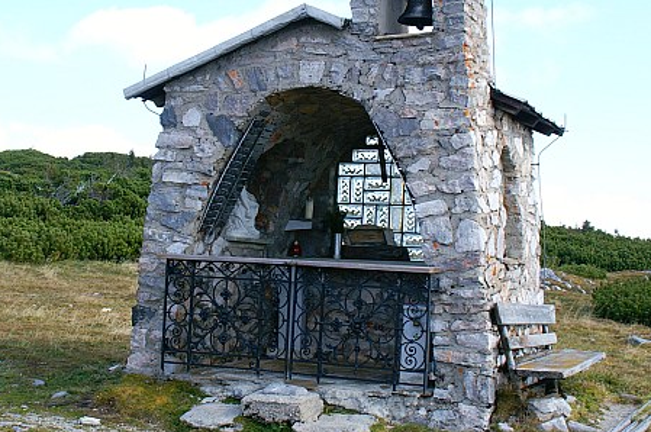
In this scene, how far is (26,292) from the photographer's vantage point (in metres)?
16.1

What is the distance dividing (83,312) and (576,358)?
8.39m

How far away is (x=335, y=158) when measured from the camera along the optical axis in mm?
10772

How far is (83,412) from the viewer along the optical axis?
790 centimetres

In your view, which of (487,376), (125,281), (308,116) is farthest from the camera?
(125,281)

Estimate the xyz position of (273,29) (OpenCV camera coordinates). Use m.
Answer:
(-0.49, -1.77, 8.34)

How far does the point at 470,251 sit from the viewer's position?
7765 millimetres

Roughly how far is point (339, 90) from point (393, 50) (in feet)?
2.05

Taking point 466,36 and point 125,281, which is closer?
point 466,36

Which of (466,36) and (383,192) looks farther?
(383,192)

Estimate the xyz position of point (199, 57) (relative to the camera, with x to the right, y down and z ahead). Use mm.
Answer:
(-1242, -1563, 8661)

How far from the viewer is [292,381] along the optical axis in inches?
327

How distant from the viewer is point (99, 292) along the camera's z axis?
1681 centimetres

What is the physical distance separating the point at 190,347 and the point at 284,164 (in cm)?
260

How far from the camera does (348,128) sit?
34.0 feet

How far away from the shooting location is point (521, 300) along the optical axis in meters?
9.32

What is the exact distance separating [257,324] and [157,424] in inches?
67.5

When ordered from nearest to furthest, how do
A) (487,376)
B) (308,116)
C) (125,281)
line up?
(487,376) < (308,116) < (125,281)

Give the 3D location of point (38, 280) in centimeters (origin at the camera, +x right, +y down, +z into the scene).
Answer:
(-558, 125, 1726)

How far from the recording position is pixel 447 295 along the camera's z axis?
7831 millimetres

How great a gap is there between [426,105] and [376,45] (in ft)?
2.48

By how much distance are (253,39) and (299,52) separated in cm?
47
